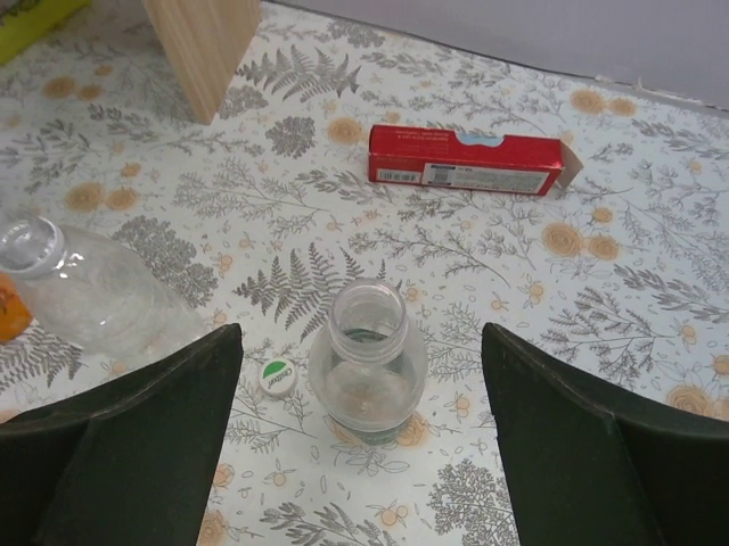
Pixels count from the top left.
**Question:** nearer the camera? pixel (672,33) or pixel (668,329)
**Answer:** pixel (668,329)

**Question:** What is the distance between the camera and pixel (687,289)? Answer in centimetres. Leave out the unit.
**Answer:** 41.9

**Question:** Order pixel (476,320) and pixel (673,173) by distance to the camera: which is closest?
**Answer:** pixel (476,320)

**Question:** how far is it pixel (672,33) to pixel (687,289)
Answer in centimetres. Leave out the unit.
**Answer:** 29.5

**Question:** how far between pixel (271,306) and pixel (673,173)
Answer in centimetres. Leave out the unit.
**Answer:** 44.8

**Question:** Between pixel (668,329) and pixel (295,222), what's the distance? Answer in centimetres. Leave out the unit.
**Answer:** 36.4

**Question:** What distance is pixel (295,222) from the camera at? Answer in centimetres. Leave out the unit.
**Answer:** 45.3

